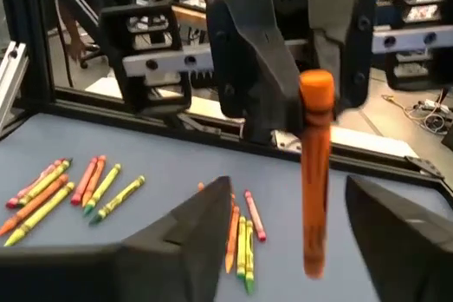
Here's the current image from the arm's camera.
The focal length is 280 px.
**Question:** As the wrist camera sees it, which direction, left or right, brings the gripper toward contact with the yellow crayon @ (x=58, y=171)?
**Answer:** left

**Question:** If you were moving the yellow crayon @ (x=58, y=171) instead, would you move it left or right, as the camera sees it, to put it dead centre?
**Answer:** right

